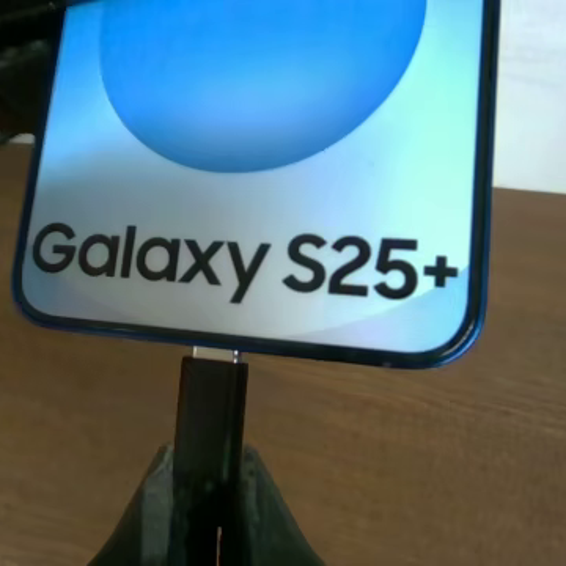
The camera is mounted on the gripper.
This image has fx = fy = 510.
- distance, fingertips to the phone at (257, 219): 2in.
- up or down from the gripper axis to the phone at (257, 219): Up.
